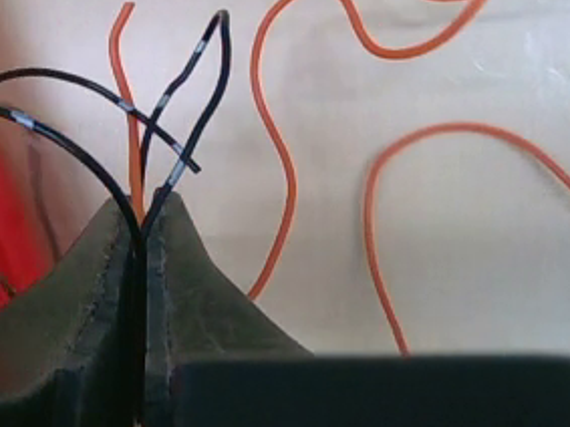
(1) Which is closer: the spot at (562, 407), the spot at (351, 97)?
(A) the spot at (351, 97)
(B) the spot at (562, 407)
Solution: (B)
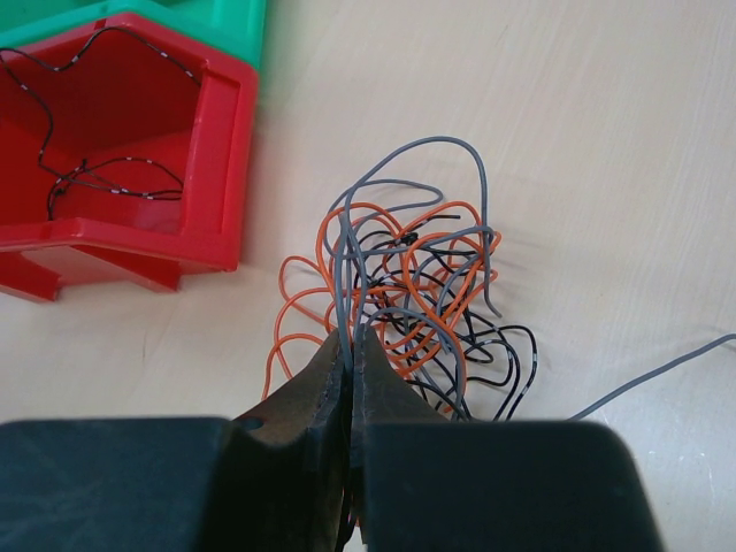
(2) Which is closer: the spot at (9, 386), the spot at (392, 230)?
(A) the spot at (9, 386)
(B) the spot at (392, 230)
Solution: (B)
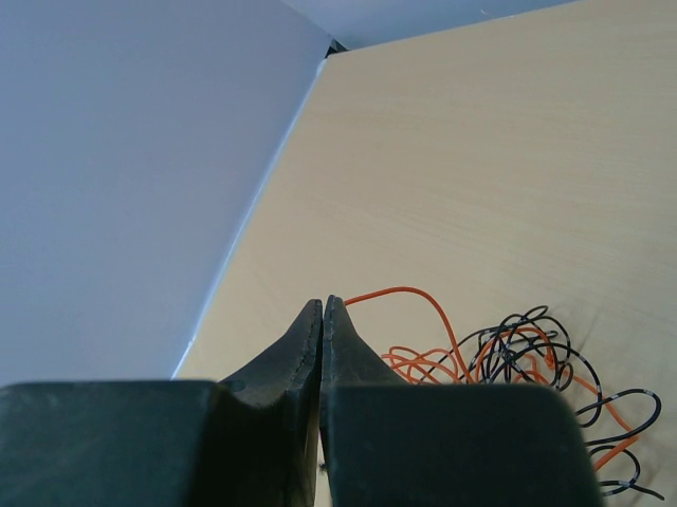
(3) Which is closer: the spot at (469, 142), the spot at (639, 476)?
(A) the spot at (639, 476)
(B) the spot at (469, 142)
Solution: (A)
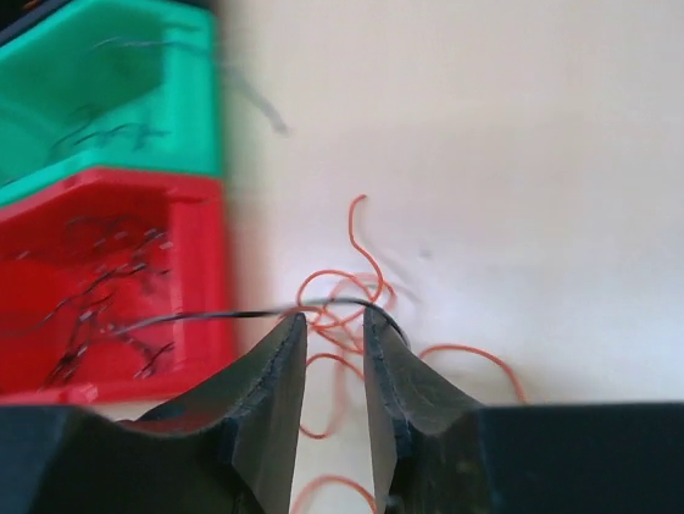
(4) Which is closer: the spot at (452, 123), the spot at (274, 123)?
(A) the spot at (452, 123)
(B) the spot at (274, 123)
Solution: (A)
